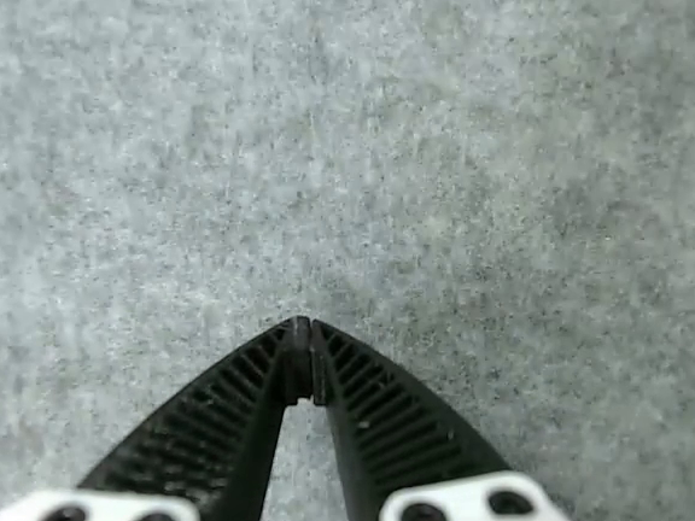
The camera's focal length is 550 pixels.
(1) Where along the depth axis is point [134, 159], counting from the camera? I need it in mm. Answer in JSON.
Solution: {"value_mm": 142}
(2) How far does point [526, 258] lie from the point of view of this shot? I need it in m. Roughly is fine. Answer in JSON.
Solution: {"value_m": 0.13}
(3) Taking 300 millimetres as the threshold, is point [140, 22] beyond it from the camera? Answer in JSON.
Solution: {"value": false}
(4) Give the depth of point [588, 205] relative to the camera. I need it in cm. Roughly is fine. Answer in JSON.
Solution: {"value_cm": 13}
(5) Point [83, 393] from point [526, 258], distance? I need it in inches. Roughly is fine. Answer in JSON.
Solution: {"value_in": 5}
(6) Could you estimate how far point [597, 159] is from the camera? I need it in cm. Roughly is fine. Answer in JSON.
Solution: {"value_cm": 13}
